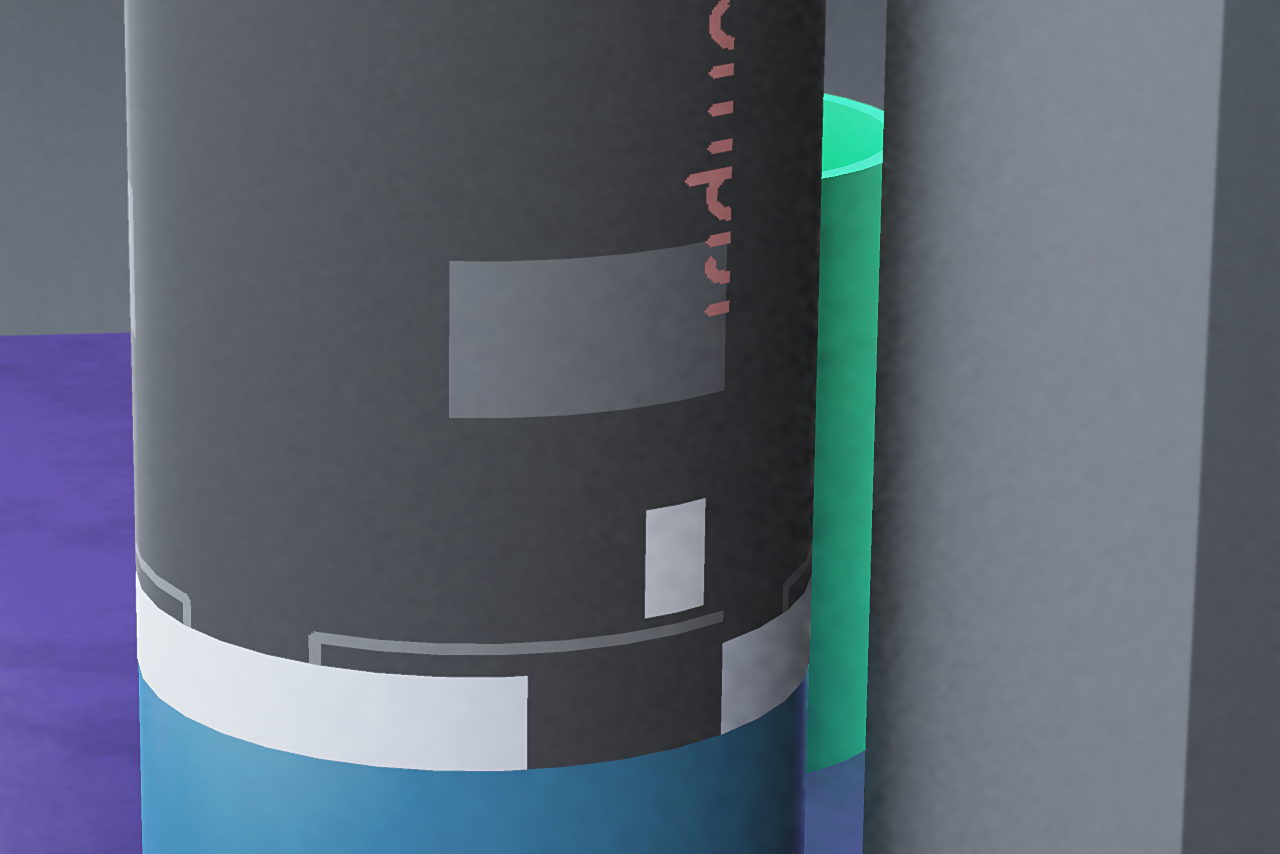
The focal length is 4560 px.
Question: How far does the camera sit from point 713,76?
A: 13 centimeters B: 54 centimeters C: 27 centimeters D: 112 centimeters
Answer: B: 54 centimeters

Question: Need depth of point 1224,318 from the camera.
A: 37 centimeters B: 26 centimeters
Answer: A: 37 centimeters

Question: Of point 1172,78 and point 98,426, which sits deeper in the scene?
A: point 1172,78 B: point 98,426
Answer: B: point 98,426

Question: Need depth of point 935,505 from the camera.
A: 25 centimeters B: 6 centimeters C: 12 centimeters D: 54 centimeters
Answer: D: 54 centimeters

